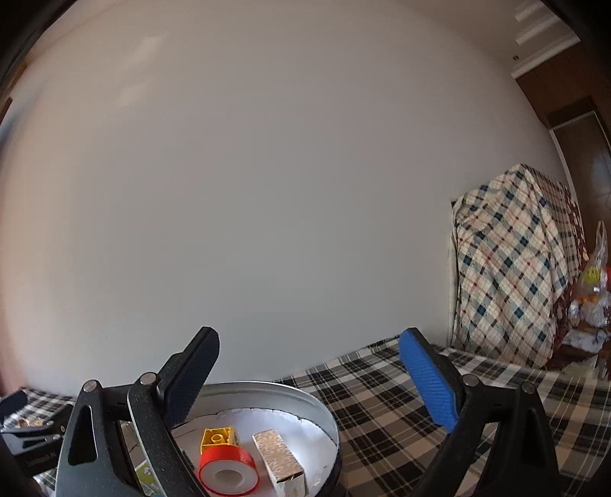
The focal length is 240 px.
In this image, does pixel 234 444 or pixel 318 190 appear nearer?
pixel 234 444

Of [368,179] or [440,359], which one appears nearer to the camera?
[440,359]

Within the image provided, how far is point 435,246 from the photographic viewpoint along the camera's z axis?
520 mm

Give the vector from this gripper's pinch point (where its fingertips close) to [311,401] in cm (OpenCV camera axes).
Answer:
(0.2, 11.1, 9.1)

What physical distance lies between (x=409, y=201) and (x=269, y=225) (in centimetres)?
33.1

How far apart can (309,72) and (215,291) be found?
21.74 inches

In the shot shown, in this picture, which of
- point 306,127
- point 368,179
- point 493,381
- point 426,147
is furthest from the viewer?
point 426,147

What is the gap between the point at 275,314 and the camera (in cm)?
41.5

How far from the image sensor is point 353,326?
1.485 feet

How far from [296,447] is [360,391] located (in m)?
0.140

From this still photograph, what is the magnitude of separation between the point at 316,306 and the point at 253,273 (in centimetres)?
13.1

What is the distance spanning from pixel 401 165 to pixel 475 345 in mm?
475

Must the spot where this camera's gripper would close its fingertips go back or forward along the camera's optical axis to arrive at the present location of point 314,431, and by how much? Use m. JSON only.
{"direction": "forward", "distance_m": 0.084}

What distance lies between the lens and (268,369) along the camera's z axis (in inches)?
15.87

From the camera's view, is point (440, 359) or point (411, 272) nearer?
point (440, 359)

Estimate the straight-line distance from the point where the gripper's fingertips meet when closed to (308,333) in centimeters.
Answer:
31.3

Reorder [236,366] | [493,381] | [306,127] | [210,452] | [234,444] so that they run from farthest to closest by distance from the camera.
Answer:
[306,127], [236,366], [493,381], [234,444], [210,452]

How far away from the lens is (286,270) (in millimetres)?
424

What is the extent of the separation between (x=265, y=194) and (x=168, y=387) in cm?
39.7

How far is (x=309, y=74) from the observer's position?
0.440 metres

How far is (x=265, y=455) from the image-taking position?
0.483 feet

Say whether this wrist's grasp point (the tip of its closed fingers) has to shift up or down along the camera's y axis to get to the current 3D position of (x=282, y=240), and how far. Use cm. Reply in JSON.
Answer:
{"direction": "up", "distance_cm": 7.8}

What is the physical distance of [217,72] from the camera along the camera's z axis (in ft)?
1.250

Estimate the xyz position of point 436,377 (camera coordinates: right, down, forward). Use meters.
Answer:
(0.045, 0.040, 0.066)

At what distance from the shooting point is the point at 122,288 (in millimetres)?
342

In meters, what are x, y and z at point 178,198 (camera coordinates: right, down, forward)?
(-0.242, -0.120, 0.377)

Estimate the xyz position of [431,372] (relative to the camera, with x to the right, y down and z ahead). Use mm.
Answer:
(45, 40, 71)
